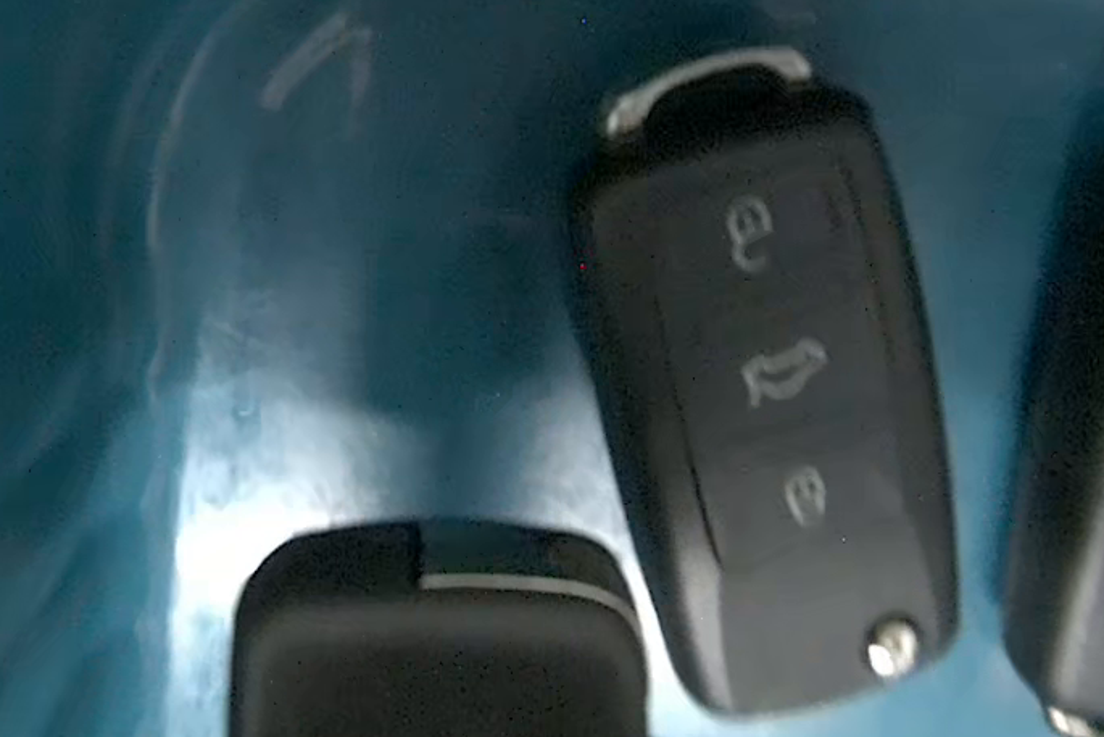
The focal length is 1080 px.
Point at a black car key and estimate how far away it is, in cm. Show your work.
Position in the image: (738, 226)
Edges: (701, 62), (834, 697)
Size in the image = √((834 − 701)² + (697 − 62)²) = 649 px
True size ≈ 6.2 cm
Distance = focal length × true size / size in the image = 1080 × 6.2 / 649 = 10.3 cm
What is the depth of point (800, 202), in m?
0.10
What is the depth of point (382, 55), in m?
0.12
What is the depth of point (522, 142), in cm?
11.8
